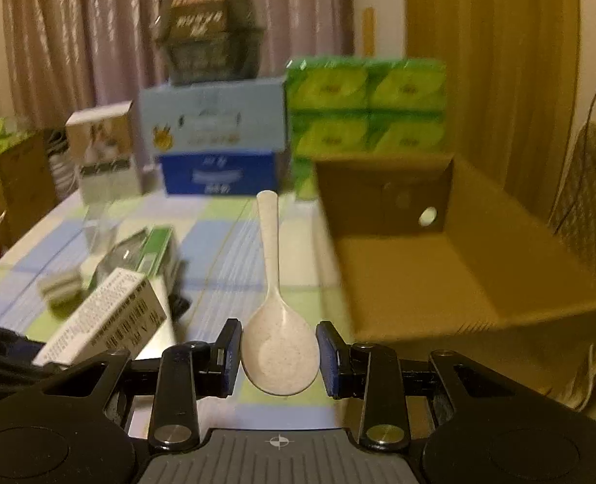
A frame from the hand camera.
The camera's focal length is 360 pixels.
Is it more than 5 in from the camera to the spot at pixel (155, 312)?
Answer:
Yes
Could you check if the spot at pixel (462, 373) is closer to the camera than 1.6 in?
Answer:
No
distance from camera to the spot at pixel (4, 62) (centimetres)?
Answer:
132.9 cm
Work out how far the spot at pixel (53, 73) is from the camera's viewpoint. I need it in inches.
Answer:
55.5 in
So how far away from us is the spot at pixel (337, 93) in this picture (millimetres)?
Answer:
548 mm
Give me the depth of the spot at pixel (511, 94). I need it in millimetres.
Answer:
716 mm
